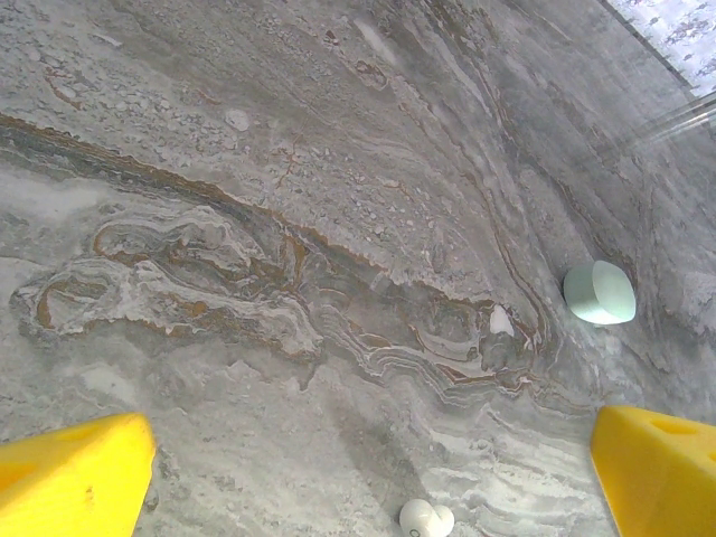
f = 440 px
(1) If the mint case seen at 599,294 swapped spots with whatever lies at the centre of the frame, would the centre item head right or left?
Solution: right
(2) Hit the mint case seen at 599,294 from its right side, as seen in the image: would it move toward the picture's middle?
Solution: yes
